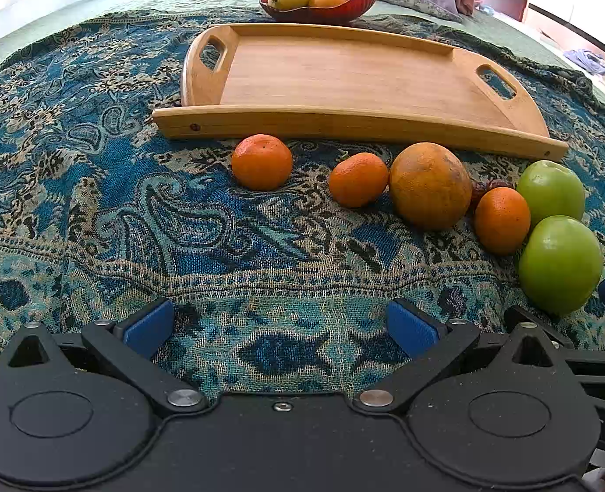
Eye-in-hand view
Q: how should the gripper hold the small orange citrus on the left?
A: Gently, around its sides, without squeezing.
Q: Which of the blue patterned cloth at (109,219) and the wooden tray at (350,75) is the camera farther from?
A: the wooden tray
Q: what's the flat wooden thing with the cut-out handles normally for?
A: It's a tray for carrying and serving food or drinks.
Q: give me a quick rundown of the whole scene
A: A patterned cloth is spread over a surface, with several loose fruits lying on it near a wooden item with handles. Part of a bowl shows at the top edge, and the gripper's two jaws are at the bottom of the view.
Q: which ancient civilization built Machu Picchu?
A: The Inca built Machu Picchu in the 15th century.
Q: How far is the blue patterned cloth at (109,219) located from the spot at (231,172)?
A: roughly 8.3 centimetres
